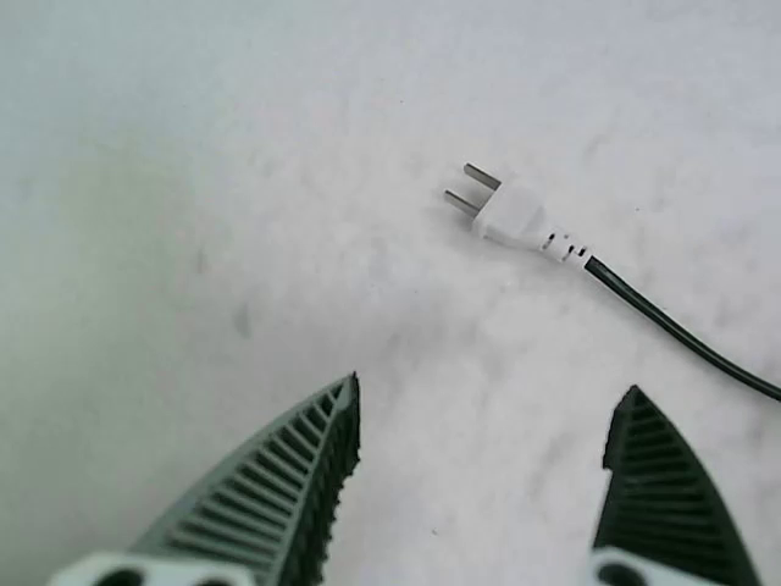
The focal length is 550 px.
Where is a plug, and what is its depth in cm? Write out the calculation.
Position in the image: (510, 219)
Edges: (507, 246), (531, 191)
Size in the image = √((531 - 507)² + (246 - 191)²) = 60 px
Actual size ≈ 1.8 cm
Distance = focal length · actual size / size in the image = 550 · 1.8 / 60 = 16.5 cm
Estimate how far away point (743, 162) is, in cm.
17.5
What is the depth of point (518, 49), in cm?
18.6
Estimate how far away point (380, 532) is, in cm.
15.4
